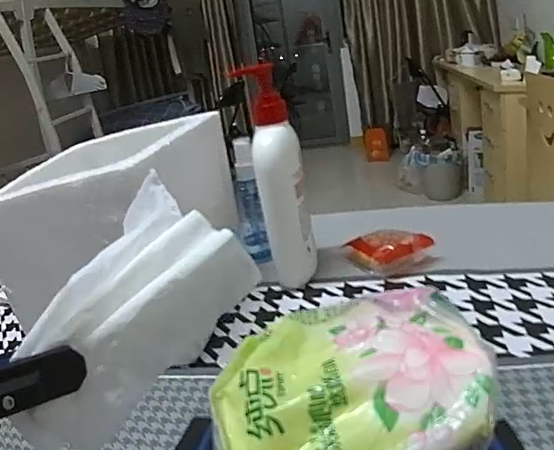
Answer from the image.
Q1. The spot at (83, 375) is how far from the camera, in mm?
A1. It's 168 millimeters away.

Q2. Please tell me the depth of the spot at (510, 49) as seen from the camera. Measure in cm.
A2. The depth is 249.3 centimeters.

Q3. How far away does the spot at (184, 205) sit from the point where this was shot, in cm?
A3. Depth: 35.0 centimeters.

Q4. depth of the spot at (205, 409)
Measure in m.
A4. 0.294 meters from the camera.

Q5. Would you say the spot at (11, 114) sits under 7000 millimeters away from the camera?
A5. Yes.

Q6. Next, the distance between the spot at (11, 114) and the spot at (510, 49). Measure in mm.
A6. I get 3300 millimeters.

